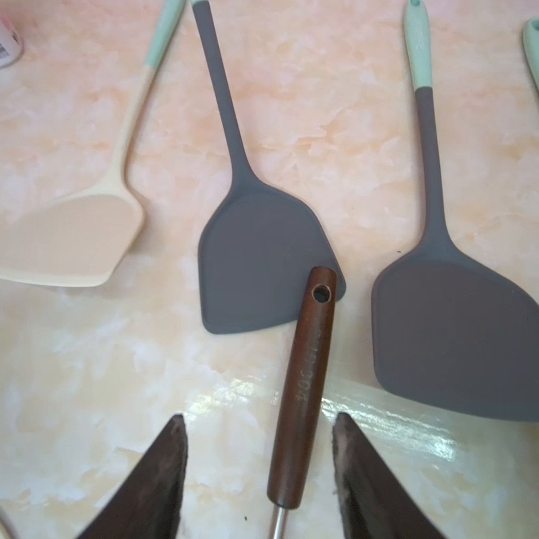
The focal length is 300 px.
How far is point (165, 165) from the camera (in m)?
0.24
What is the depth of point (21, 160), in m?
0.26
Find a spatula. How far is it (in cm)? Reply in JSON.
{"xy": [67, 244], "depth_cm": 18.5}
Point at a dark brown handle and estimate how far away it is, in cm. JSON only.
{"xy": [309, 352], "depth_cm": 16.0}
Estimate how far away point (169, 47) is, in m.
0.29
